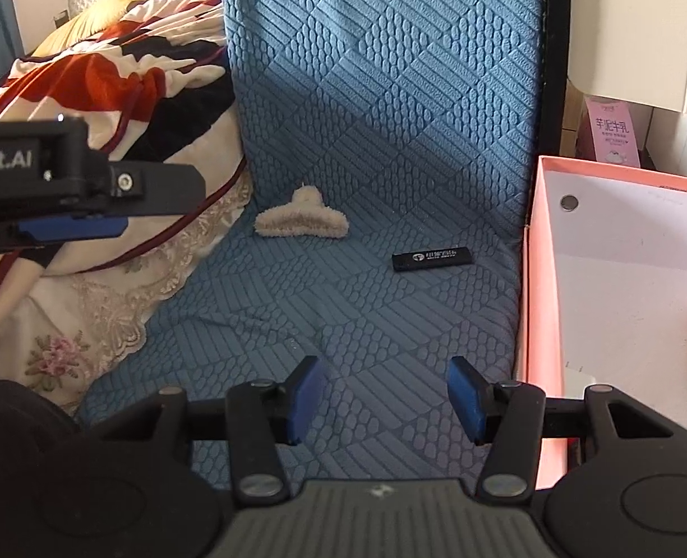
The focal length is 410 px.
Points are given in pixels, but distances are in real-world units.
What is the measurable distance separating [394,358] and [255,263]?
0.208 meters

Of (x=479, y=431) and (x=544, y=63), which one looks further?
(x=544, y=63)

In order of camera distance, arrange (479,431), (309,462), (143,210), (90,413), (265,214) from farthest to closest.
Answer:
(265,214) → (90,413) → (309,462) → (143,210) → (479,431)

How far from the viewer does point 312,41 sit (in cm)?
40.4

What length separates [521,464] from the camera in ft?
0.195

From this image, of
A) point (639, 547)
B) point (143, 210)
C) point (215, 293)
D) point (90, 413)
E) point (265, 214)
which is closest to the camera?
point (639, 547)

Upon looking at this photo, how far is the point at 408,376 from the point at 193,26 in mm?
636

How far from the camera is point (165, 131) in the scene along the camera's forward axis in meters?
0.430

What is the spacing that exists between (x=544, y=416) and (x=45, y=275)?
1.253 ft

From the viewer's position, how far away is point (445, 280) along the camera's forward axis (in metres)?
0.417

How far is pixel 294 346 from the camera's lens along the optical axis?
377 millimetres

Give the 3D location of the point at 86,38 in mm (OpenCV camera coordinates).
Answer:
(-997, -876, 1152)

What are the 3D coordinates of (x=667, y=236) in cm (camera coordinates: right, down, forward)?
(34.6, -4.3, 34.7)

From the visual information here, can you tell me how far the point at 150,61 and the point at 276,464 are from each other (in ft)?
1.942

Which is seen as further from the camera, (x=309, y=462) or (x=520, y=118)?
(x=520, y=118)

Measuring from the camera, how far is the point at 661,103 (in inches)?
11.43

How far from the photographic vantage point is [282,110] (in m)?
0.470

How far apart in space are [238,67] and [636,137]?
1392 mm

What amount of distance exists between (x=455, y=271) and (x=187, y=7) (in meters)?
1.083

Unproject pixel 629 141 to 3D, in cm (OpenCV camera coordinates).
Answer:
(88.2, -42.8, 102.2)

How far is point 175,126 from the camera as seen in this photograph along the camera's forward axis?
0.440 m

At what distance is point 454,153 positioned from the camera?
42.2cm

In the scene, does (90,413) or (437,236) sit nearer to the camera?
(90,413)
